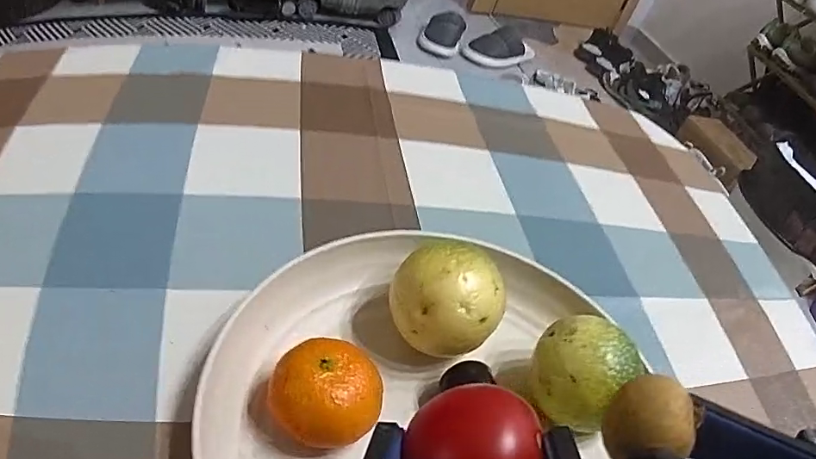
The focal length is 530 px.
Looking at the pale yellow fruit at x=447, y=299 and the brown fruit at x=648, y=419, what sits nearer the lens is the brown fruit.
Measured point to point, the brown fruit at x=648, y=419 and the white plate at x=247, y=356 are 14 cm apart.
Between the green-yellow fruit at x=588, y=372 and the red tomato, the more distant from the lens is the green-yellow fruit.
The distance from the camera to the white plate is 19 cm.
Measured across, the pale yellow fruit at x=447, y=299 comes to 5 cm.
